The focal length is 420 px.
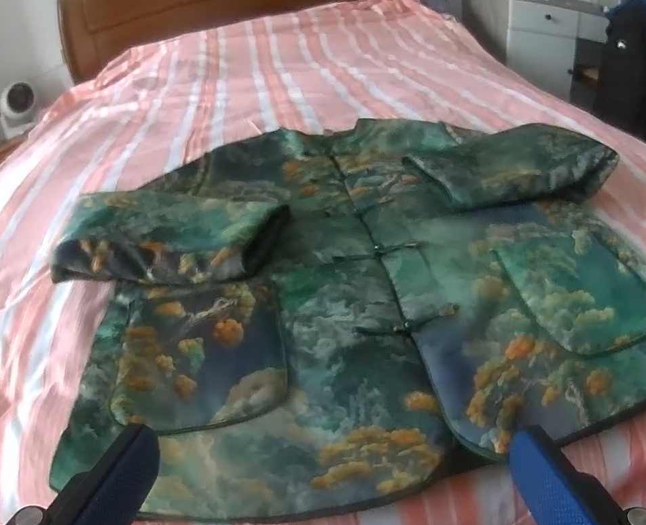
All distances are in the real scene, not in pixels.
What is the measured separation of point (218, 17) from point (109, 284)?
5.725 feet

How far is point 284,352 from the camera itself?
1.023 feet

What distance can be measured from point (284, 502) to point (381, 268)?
0.228 m

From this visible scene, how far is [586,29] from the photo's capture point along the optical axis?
5.669 feet

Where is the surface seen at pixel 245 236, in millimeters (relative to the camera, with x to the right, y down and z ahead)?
(-76, -27, 411)

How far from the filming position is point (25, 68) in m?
1.714

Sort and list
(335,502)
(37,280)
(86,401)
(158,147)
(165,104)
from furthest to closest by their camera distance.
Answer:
(165,104)
(158,147)
(37,280)
(86,401)
(335,502)

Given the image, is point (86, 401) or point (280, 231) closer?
point (86, 401)

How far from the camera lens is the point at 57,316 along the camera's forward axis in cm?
41.2

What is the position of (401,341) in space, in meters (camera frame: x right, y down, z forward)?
(0.059, 0.059, 0.308)

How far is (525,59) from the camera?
1847 millimetres

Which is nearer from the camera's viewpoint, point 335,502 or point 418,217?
point 335,502

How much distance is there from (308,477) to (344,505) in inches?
1.13

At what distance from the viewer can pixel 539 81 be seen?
75.70 inches

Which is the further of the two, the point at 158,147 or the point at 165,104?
the point at 165,104

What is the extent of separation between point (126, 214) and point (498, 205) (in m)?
0.440

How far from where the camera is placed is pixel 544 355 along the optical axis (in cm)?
27.4

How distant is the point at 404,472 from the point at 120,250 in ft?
1.166

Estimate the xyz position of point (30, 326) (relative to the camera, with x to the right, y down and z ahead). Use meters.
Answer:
(-0.344, 0.064, 0.401)

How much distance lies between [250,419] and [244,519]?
70mm

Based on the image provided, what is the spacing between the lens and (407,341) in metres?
0.308

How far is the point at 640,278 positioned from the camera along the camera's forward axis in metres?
0.325

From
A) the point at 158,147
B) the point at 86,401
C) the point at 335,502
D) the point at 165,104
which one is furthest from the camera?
the point at 165,104
